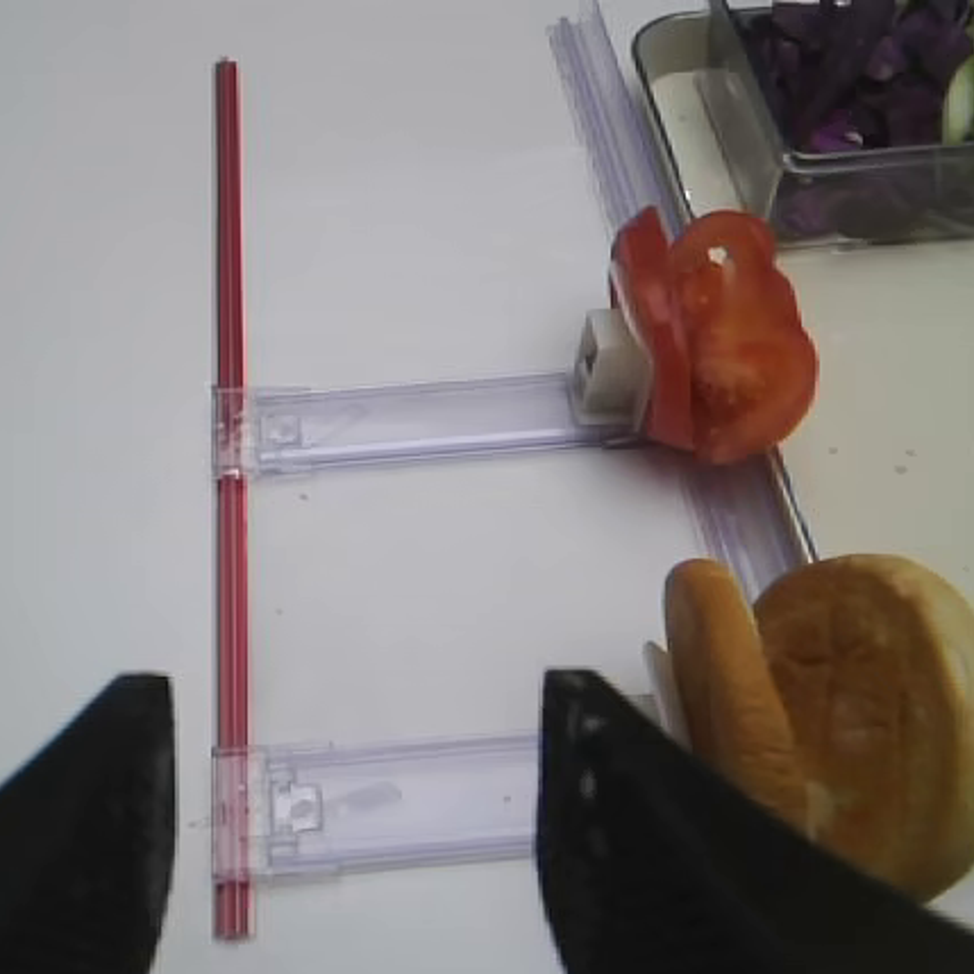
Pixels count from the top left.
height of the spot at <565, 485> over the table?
Approx. 0.0cm
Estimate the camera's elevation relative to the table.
Approx. 32.9cm
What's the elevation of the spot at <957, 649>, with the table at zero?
Approx. 8.6cm
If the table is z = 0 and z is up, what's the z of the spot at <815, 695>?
Approx. 4.6cm
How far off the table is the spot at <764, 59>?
Approx. 3.4cm
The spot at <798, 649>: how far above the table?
Approx. 4.6cm
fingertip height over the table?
Approx. 21.2cm
